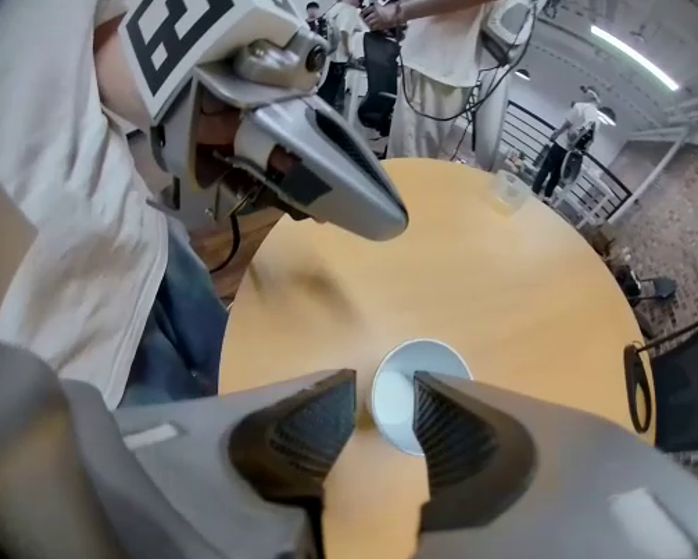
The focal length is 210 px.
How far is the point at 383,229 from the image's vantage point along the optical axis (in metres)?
0.124

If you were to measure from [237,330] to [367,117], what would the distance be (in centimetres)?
167.5

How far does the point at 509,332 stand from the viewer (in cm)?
24.5

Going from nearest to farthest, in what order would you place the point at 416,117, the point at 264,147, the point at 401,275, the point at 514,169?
the point at 264,147
the point at 401,275
the point at 416,117
the point at 514,169

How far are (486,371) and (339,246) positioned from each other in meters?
0.257

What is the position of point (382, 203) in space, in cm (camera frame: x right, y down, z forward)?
(1.8, -4.3, 11.1)

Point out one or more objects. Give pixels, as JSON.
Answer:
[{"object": "cup", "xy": [396, 394]}]

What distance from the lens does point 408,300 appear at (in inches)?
10.29

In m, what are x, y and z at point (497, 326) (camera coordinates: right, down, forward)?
(0.207, 0.070, 0.249)

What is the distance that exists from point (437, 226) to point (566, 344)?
31.6 cm

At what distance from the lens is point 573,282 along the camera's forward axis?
0.318 meters

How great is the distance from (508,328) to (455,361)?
0.600ft

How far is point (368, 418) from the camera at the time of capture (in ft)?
0.613

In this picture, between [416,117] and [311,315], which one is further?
[416,117]

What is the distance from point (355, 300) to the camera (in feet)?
0.837

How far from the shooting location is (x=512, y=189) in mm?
416

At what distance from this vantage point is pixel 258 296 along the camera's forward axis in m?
0.245

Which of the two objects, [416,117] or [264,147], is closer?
[264,147]
